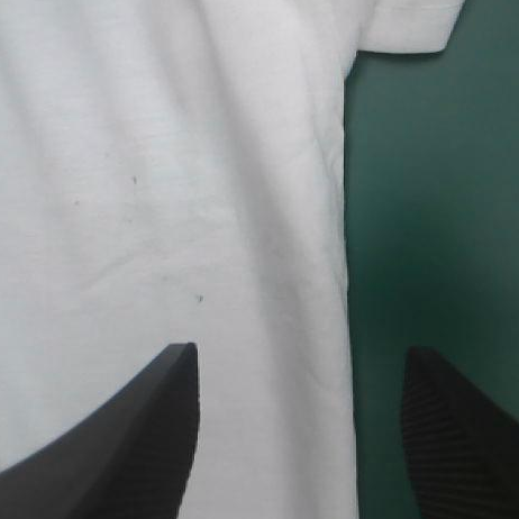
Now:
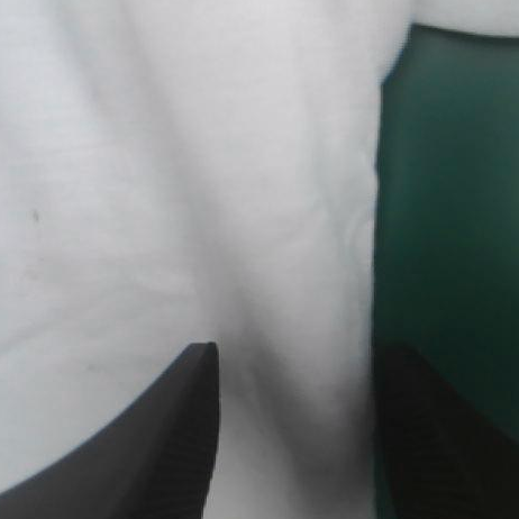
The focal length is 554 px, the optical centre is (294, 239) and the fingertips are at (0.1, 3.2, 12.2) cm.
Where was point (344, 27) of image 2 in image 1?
[325, 45]
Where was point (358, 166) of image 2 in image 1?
[334, 122]
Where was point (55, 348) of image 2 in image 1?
[140, 268]
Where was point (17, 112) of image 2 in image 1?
[127, 115]
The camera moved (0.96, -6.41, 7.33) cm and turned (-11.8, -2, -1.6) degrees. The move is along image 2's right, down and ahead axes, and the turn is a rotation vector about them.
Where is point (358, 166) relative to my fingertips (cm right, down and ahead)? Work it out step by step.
Match in image 1: (334, 122)
Lens distortion: small
Corrected for the turn = (334, 122) rotated by (11.8, 2, 1.6) degrees = (362, -4)
Parallax in y = -4 - 166 = -170 px
Pixels from centre = -4 - 239 = -243 px
Depth = (focal length * move down - pixels from centre * move ahead) / parallax = (554 * (-6.41) - (-243) * 7.33) / (-170) = (-3551.14 - (-1781.19)) / (-170) = -1769.95 / (-170) = 10.4 cm
Right of the camera = (x - centre x) * depth / focal length = (358 - 294) * 10.4 / 554 = 1.2 cm
Down from the camera = (y - centre y) * depth / focal length = (166 - 239) * 10.4 / 554 = -1.4 cm
Offset = (right, down, depth) - fingertips = (1.2, -1.4, 10.4) - (0.1, 3.2, 12.2) = (1.1, -4.6, -1.8) cm
Between the fingers? no
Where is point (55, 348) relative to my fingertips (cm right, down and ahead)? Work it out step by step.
Match in image 1: (140, 268)
Lens distortion: small
Corrected for the turn = (140, 268) rotated by (11.8, 2, 1.6) degrees = (160, 149)
Parallax in y = 149 - 348 = -199 px
Pixels from centre = 149 - 239 = -90 px
Depth = (focal length * move down - pixels from centre * move ahead) / parallax = (554 * (-6.41) - (-90) * 7.33) / (-199) = (-3551.14 - (-659.7)) / (-199) = -2891.44 / (-199) = 14.5 cm
Right of the camera = (x - centre x) * depth / focal length = (55 - 294) * 14.5 / 554 = -6.3 cm
Down from the camera = (y - centre y) * depth / focal length = (348 - 239) * 14.5 / 554 = 2.9 cm
Offset = (right, down, depth) - fingertips = (-6.3, 2.9, 14.5) - (0.1, 3.2, 12.2) = (-6.4, -0.3, 2.3) cm
Between the fingers? no
